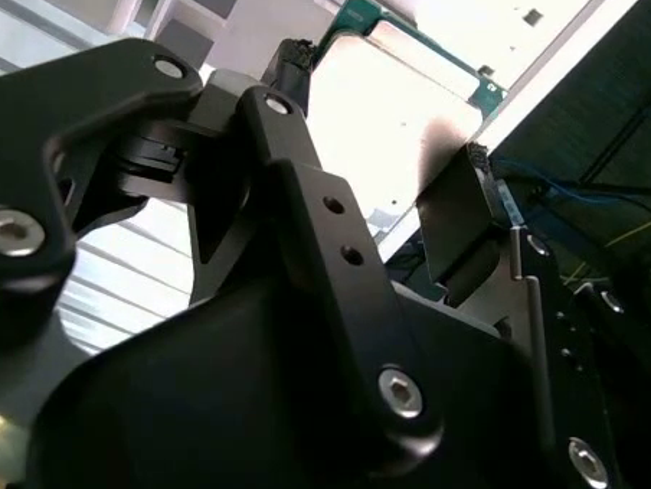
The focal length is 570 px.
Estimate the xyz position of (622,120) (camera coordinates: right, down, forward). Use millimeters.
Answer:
(661, -275, 1243)

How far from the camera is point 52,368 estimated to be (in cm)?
6.5

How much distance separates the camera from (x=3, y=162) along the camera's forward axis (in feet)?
0.23

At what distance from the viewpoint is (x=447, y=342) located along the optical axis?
0.301ft

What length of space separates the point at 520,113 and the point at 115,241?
12.14 inches

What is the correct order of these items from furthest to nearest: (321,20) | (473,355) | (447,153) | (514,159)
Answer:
(514,159), (321,20), (447,153), (473,355)

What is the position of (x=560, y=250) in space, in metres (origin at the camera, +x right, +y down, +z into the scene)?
(0.612, 0.015, 1.474)

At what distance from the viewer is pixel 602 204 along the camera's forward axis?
1367mm

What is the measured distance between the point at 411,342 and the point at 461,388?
0.051ft

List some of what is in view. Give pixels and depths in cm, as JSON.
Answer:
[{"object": "cpu", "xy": [403, 116], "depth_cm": 14.3}]

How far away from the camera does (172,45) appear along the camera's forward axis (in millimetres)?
303

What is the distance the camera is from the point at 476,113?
0.474 feet

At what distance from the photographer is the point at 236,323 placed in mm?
76

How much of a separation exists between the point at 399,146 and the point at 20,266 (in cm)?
10.6

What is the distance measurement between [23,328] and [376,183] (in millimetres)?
106

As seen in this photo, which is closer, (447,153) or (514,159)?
(447,153)

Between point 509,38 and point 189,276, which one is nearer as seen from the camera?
point 509,38

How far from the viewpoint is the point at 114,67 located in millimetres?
97
